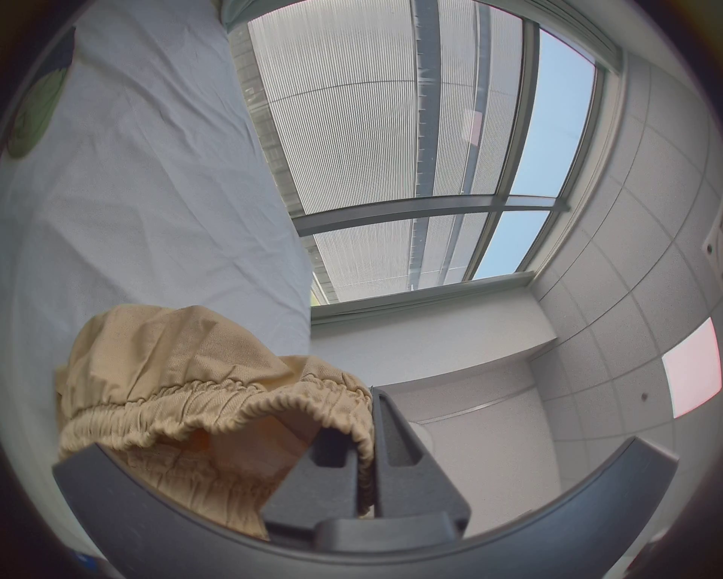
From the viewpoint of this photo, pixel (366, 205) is 1.360 meters away.
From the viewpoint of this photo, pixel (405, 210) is 1.303 meters away.
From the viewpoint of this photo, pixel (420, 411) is 2.092 meters away.
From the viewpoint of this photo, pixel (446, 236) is 1.599 meters away.
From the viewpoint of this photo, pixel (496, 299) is 2.106 meters away.
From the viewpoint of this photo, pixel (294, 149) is 0.969 meters away.
